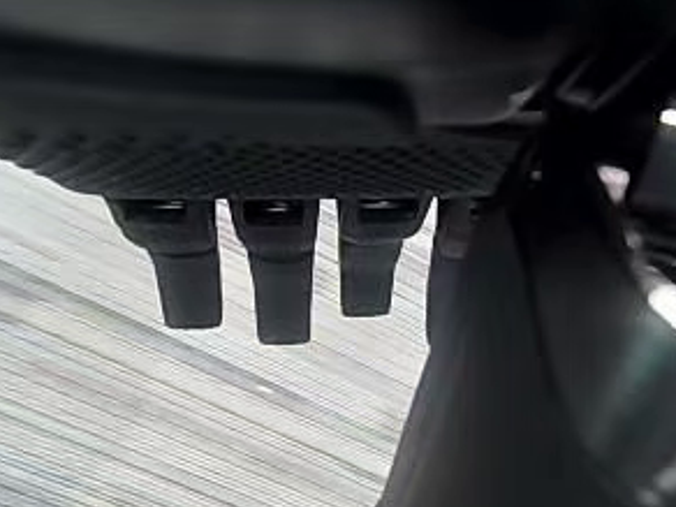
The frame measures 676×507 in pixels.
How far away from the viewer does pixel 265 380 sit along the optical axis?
60.9 centimetres

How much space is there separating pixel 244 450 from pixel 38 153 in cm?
53.7

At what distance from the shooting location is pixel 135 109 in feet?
0.21

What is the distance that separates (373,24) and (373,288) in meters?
0.11

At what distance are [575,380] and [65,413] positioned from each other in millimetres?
544

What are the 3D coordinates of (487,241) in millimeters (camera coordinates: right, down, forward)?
(14, -1, 65)

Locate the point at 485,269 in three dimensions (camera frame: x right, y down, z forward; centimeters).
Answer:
(1.4, 0.1, 6.4)

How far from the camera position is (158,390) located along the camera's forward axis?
56.8 centimetres

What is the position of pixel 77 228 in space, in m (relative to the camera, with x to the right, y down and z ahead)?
(-0.214, -0.022, 0.580)

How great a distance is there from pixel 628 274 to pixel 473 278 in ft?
0.06

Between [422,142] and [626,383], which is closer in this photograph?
[626,383]

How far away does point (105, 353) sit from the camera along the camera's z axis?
0.56m

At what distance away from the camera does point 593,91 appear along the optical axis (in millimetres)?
60

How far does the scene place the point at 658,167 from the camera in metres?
0.06

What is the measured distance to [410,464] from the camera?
2.89 inches

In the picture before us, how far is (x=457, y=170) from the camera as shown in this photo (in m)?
0.08

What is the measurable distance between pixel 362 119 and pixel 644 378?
0.03 meters

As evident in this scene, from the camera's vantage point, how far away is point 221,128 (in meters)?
0.07

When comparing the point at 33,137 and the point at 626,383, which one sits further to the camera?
the point at 33,137
